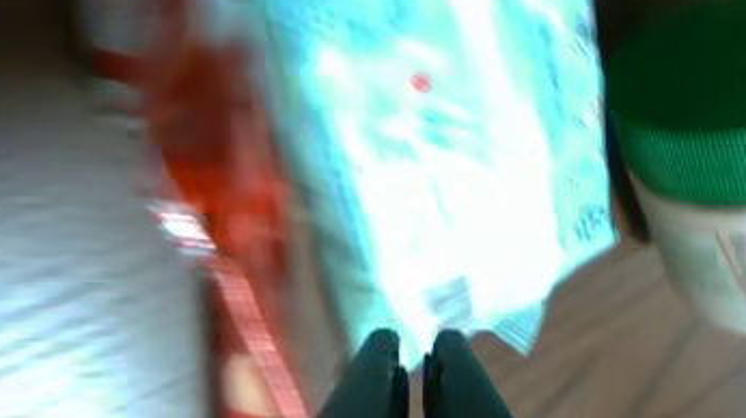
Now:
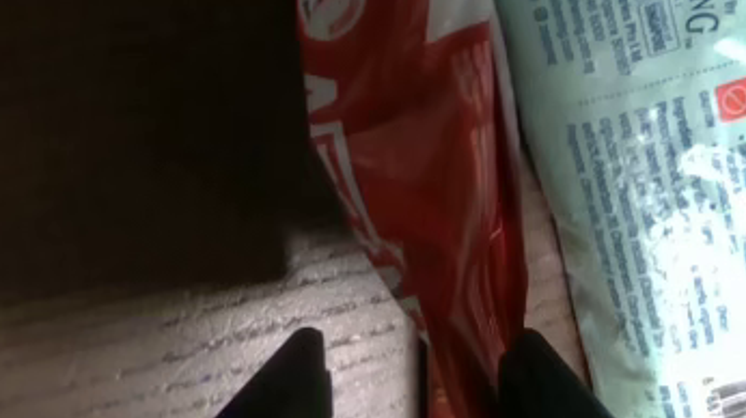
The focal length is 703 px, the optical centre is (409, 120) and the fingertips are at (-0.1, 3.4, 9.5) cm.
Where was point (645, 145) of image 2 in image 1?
[359, 117]
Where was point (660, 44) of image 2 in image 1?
[365, 46]
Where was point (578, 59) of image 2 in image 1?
[310, 57]
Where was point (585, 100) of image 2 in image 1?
[316, 86]
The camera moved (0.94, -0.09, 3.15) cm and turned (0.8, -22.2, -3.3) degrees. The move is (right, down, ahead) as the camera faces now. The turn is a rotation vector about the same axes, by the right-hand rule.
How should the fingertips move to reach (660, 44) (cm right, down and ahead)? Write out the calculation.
Match in image 1: (365, 46)
Lens distortion: small
With the camera's turn undone = (365, 46) rotated by (-0.8, 22.2, 3.3) degrees = (650, 58)
Shift in y = 58 - 44 = 14 px
Pixels from centre = 58 - 120 = -62 px
Depth = (focal length * move down - pixels from centre * move ahead) / shift = (703 * (-0.09) - (-62) * 3.15) / 14 = (-63.27 - (-195.3)) / 14 = 132.03 / 14 = 9.4 cm
Right of the camera = (x - centre x) * depth / focal length = (660 - 409) * 9.4 / 703 = 3.4 cm
Down from the camera = (y - centre y) * depth / focal length = (44 - 120) * 9.4 / 703 = -1.0 cm
Offset = (right, down, depth) - fingertips = (3.4, -1.0, 9.4) - (-0.1, 3.4, 9.5) = (3.5, -4.4, -0.1) cm
Between the fingers? no
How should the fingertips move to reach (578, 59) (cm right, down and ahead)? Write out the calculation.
Match in image 1: (310, 57)
Lens distortion: small, but there's too little parallax to triangulate reliably
Depth: about 9.1 cm
Right of the camera = (x - centre x) * depth / focal length = (578 - 409) * 9.1 / 703 = 2.2 cm
Down from the camera = (y - centre y) * depth / focal length = (59 - 120) * 9.1 / 703 = -0.8 cm
Offset = (right, down, depth) - fingertips = (2.2, -0.8, 9.1) - (-0.1, 3.4, 9.5) = (2.3, -4.2, -0.4) cm
Between the fingers? no
